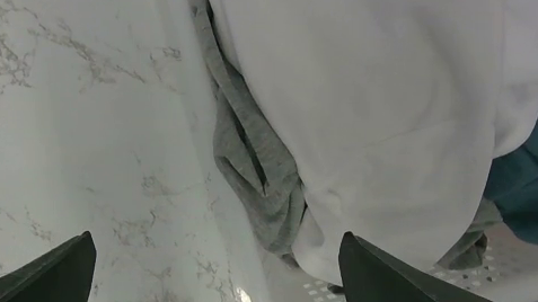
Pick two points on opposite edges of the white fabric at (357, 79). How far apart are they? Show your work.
True span ~ 13.8 cm
Endpoints: (261, 108), (502, 38)
Span in pixels = sqrt((502 - 261)**2 + (108 - 38)**2) = 251 px
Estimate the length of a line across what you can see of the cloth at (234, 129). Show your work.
True span ~ 3.5 cm
Endpoints: (214, 140), (262, 114)
Span in pixels = sqrt((262 - 214)**2 + (140 - 114)**2) = 55 px
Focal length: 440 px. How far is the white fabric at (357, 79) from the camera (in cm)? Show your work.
Distance from the camera = focal length * true span / span in pixels = 440 * 13.8 / 251 = 24.2 cm
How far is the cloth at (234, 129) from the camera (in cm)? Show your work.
Distance from the camera = focal length * true span / span in pixels = 440 * 3.5 / 55 = 28.0 cm
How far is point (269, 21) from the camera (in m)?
0.269
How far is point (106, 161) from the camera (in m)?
0.395
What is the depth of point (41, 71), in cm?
39.9
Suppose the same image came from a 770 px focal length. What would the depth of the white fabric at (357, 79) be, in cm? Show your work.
Distance from the camera = focal length * true span / span in pixels = 770 * 13.8 / 251 = 42.3 cm
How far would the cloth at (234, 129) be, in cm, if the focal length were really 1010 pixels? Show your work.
Distance from the camera = focal length * true span / span in pixels = 1010 * 3.5 / 55 = 64.3 cm
